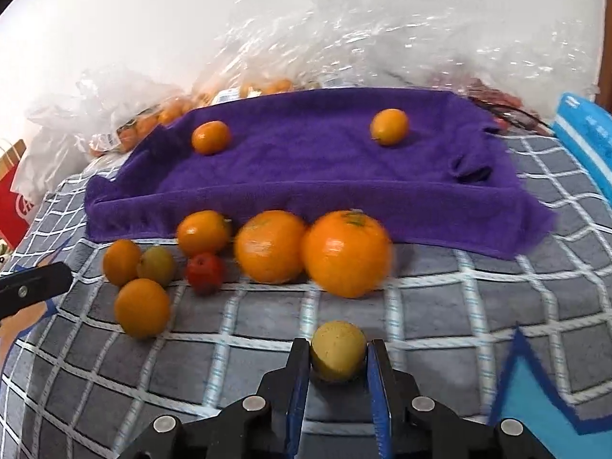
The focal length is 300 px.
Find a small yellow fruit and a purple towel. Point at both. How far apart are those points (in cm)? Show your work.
Small yellow fruit: pixel (338, 348), depth ≈ 11.0 cm
Purple towel: pixel (313, 173), depth ≈ 22.6 cm
Gap across the image ≈ 11.1 cm
Depth gap = 22.6 − 11.0 = 11.6 cm
Total distance = √(gap across the image² + depth gap²) = √(11.1² + 11.6²) = 16.1 cm
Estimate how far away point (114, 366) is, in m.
0.129
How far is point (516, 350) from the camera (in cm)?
11.9
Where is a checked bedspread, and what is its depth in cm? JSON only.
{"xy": [452, 307], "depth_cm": 14.0}
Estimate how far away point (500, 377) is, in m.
0.114
